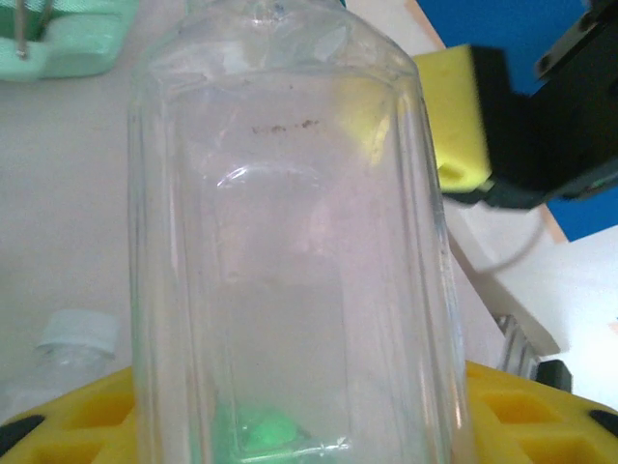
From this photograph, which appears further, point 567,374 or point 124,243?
point 567,374

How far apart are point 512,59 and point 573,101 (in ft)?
1.47

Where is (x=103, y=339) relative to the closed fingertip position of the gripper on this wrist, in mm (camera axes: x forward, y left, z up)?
(85, 99, -16)

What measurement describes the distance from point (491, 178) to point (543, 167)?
20 mm

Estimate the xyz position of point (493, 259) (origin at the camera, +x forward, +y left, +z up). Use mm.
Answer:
(591, -288, -44)

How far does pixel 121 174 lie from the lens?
265 mm

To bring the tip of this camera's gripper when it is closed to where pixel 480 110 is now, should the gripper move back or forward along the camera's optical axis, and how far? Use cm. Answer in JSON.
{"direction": "forward", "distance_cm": 4.5}

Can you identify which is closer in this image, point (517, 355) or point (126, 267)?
point (126, 267)

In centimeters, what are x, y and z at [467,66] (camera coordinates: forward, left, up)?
(14.4, -6.1, 6.3)

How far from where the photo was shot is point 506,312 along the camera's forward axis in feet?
2.00

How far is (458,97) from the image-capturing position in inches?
5.48

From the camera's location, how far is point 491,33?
1.626 ft

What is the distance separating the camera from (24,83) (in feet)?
0.81

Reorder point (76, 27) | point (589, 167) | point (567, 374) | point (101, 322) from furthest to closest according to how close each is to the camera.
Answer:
point (567, 374) → point (76, 27) → point (101, 322) → point (589, 167)

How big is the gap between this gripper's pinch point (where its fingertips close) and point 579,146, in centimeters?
10.7

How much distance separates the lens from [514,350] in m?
0.55

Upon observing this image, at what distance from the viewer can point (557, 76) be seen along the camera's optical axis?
0.434 ft

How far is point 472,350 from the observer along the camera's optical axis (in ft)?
1.56

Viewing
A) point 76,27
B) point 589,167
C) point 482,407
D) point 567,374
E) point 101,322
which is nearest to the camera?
point 482,407

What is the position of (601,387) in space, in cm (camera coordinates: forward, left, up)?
(56.9, -44.1, -23.5)

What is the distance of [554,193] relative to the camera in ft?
0.42

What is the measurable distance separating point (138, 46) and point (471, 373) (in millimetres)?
362

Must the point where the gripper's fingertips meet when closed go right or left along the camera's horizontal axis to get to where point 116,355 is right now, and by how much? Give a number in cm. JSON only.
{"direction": "left", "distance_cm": 11.2}

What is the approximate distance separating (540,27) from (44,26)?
0.52m

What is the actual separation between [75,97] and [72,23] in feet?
0.20

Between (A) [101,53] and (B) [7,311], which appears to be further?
(A) [101,53]

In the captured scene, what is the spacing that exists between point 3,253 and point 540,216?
1.954 feet
